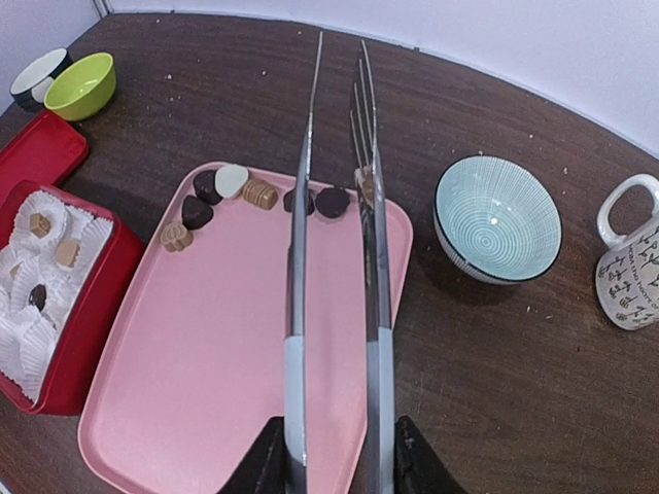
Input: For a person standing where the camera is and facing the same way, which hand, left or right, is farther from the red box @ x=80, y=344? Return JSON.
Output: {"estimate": "right"}
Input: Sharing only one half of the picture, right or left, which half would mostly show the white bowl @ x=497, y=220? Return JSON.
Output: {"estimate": "right"}
